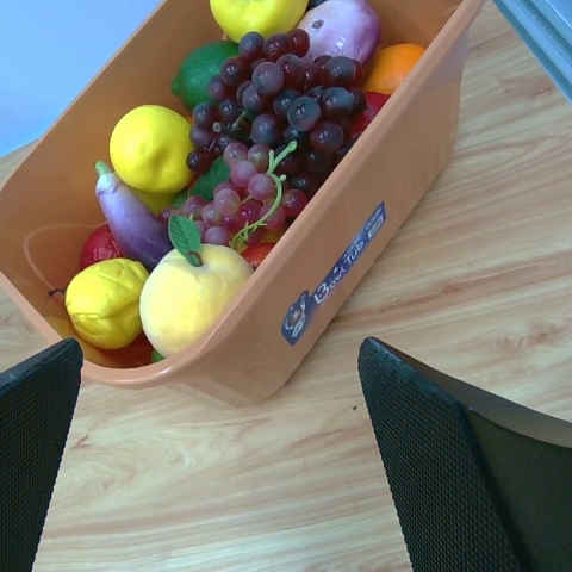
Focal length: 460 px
(1) Within the frame, could more equal-width items be lined up side by side to the right of the lemon than to its left?
[A] no
[B] yes
Solution: [B] yes
(2) In the picture, is moving to the lemon from the centre a move away from or towards the right edge?
[A] towards
[B] away from
Solution: [B] away from
